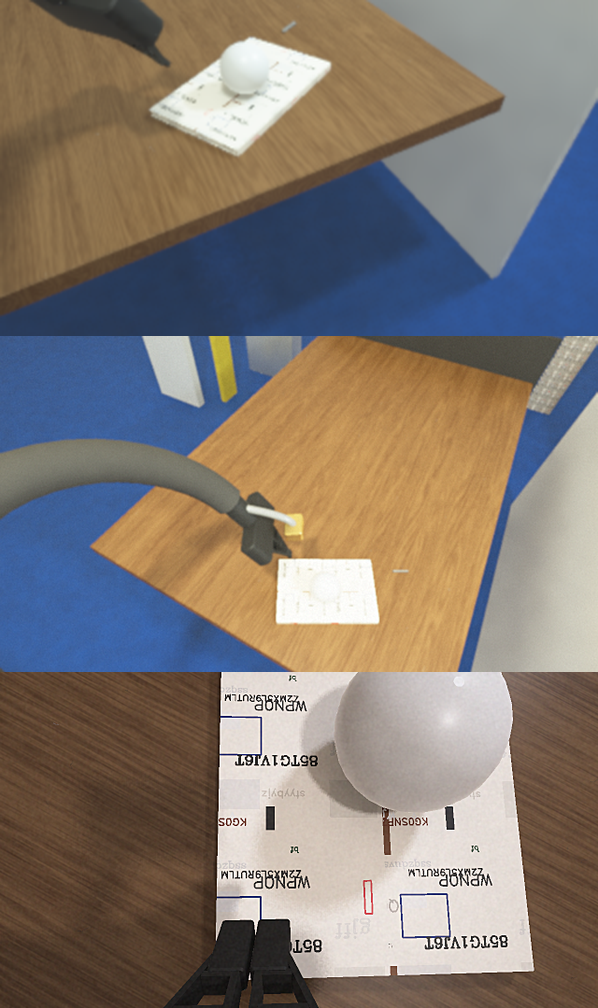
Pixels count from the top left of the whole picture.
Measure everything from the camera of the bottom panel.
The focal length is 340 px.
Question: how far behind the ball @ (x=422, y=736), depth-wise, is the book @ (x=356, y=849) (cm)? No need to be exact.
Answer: 6

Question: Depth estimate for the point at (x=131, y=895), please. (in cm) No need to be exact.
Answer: 17

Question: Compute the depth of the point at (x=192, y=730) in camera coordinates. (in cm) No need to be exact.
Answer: 18

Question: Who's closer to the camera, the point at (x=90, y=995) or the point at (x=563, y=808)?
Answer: point at (x=90, y=995)

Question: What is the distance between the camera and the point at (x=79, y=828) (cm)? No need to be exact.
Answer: 17

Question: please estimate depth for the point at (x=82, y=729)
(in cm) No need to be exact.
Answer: 18

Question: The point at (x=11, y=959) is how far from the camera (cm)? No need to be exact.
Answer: 16

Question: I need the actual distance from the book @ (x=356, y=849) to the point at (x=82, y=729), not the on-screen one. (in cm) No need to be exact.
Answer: 15

